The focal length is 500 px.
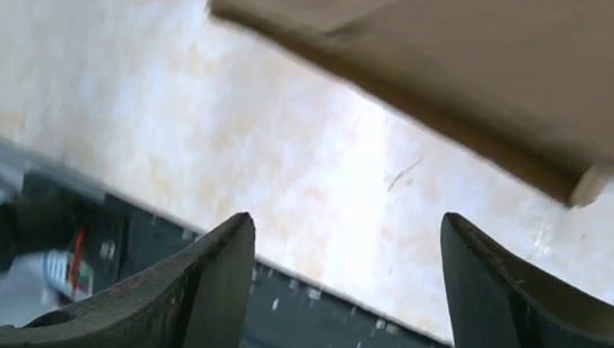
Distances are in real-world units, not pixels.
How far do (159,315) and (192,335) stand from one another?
0.017 metres

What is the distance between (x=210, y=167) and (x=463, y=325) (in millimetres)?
339

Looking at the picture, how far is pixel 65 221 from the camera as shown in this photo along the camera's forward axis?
537 millimetres

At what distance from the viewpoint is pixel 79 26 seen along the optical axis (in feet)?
1.771

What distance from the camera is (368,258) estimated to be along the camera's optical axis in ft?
1.118

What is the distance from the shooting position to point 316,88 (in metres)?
0.357

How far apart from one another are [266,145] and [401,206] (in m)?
0.123

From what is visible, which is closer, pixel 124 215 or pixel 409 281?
pixel 409 281

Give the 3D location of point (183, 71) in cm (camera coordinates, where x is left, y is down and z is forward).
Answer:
(10.7, -9.0, 44.5)

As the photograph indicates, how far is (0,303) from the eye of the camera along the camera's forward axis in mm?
684

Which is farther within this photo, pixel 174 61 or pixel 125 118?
pixel 125 118

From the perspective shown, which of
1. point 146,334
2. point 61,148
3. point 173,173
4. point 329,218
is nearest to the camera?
point 146,334

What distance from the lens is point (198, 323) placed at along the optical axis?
0.097 m

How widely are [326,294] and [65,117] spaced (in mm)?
376

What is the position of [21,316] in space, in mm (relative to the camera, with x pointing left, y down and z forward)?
(348, 174, 650)

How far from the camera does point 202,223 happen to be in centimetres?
44.4

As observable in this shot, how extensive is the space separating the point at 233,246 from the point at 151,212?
0.384m

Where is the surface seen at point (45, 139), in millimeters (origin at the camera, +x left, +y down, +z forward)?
(299, -41, 600)

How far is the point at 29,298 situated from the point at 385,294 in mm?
493

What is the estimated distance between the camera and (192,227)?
1.484 ft

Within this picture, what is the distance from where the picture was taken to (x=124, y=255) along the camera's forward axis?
0.508 meters

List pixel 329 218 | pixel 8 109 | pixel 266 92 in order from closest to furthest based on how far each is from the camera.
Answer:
1. pixel 329 218
2. pixel 266 92
3. pixel 8 109

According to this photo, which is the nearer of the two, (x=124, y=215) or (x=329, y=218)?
(x=329, y=218)
